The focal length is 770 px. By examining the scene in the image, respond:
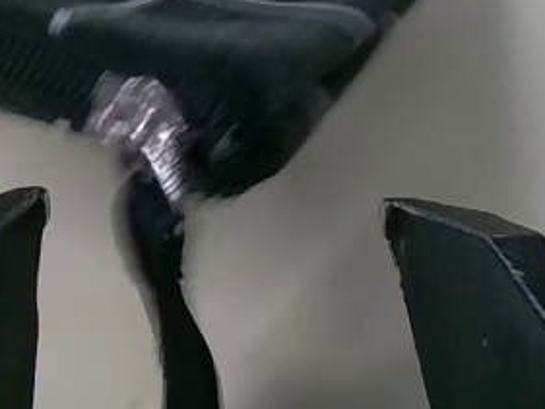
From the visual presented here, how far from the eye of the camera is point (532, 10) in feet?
0.65

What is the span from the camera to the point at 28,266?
0.09m

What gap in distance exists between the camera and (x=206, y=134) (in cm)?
9.1

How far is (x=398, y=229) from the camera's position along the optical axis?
0.10m

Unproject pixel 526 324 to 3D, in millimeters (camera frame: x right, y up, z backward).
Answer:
(23, -11, -74)

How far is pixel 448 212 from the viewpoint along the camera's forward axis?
0.10 meters

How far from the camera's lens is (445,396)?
0.09 metres

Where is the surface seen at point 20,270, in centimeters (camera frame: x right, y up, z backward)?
(-2.8, -0.7, -8.4)

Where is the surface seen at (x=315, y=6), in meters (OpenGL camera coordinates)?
(0.007, 0.034, -0.131)

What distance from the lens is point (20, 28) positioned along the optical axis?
106 mm

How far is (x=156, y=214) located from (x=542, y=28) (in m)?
0.14

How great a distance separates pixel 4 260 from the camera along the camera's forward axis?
0.08m

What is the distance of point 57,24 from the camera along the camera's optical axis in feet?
0.34
